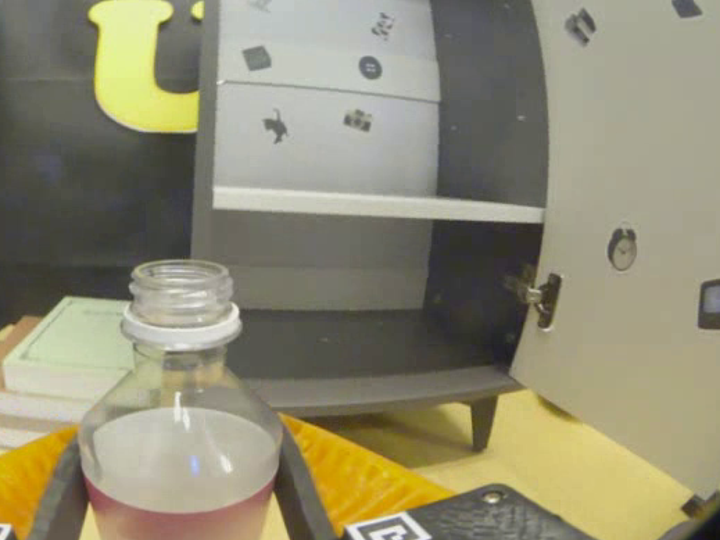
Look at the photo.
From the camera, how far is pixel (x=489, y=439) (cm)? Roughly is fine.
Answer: Around 56 centimeters
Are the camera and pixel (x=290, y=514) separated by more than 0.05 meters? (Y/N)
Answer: Y
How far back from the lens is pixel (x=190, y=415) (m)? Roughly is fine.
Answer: Around 0.11 meters
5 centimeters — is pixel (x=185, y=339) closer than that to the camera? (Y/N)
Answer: N
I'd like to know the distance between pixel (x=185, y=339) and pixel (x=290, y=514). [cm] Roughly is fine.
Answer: Around 7 centimeters
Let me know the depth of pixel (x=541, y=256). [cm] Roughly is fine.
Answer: Around 49 centimeters
